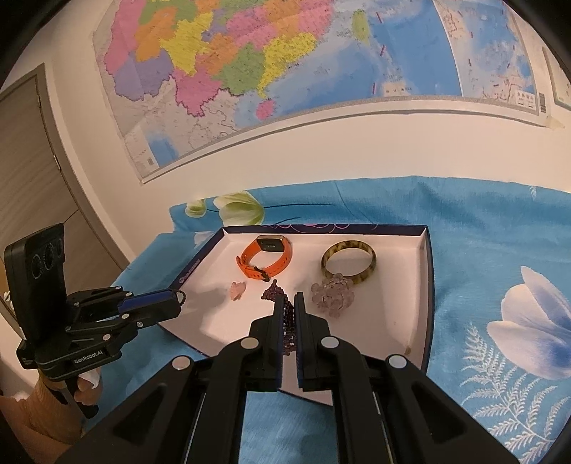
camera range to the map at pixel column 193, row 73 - 10.5 inches
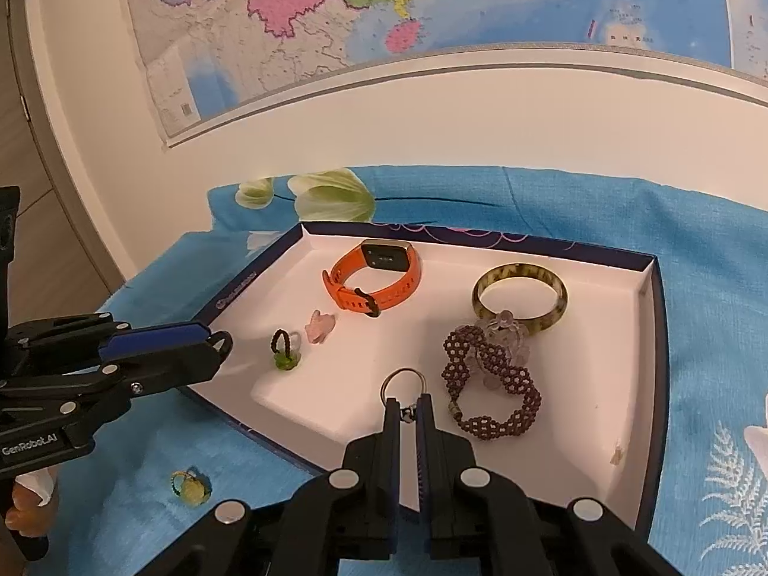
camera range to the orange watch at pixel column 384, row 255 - 10.8 inches
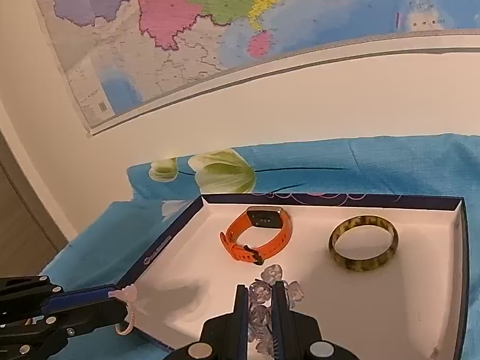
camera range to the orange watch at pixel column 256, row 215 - 12.2 inches
